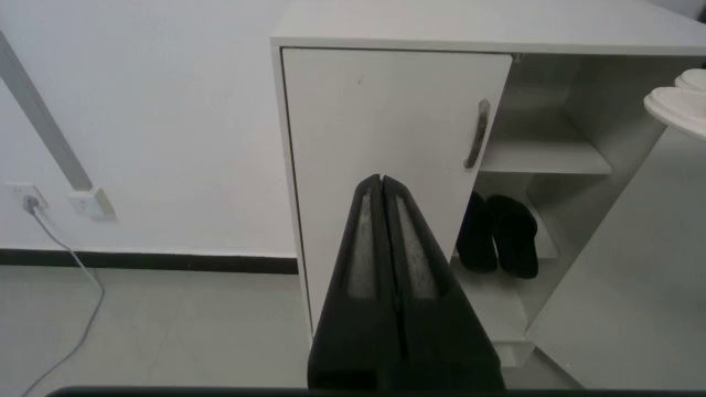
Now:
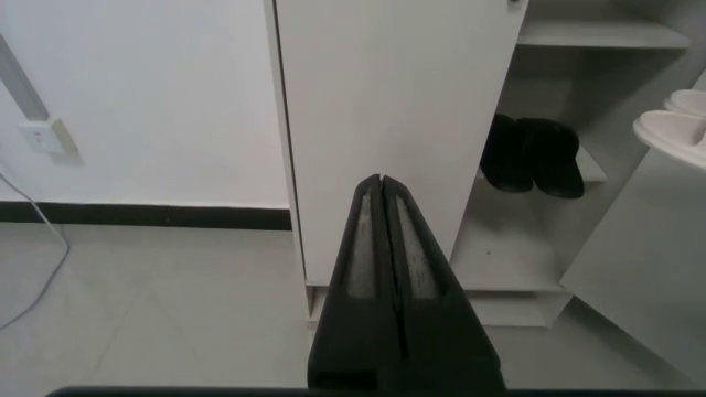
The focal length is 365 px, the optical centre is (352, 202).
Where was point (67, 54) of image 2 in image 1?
[112, 142]
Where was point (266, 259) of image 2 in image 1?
[276, 302]
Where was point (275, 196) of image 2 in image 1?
[282, 246]
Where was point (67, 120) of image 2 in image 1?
[107, 188]
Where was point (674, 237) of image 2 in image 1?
[606, 312]
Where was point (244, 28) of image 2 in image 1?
[261, 125]
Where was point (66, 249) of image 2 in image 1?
[102, 292]
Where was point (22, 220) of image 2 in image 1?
[60, 264]
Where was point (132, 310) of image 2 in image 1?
[163, 350]
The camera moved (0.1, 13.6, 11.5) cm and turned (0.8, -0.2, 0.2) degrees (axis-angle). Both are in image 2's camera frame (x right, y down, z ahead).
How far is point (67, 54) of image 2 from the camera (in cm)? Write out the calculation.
In image 1: (112, 142)
Lens distortion: small
With the camera's turn undone = (112, 142) rotated by (-0.8, 0.2, -0.2) degrees = (114, 148)
Disparity in y = 148 - 54 = 94 px
Pixels from centre = 148 - 202 = -54 px
Depth = (focal length * move down - pixels from centre * move ahead) / disparity = (365 * 13.6 - (-54) * 11.5) / 94 = (4964 - (-621)) / 94 = 5585 / 94 = 59.4 cm
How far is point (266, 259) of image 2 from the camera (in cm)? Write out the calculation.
In image 1: (276, 302)
Lens distortion: small
With the camera's turn undone = (276, 302) rotated by (-0.8, 0.2, -0.2) degrees = (277, 308)
Disparity in y = 308 - 259 = 49 px
Pixels from centre = 308 - 202 = 106 px
Depth = (focal length * move down - pixels from centre * move ahead) / disparity = (365 * 13.6 - 106 * 11.5) / 49 = (4964 - 1219) / 49 = 3745 / 49 = 76.4 cm
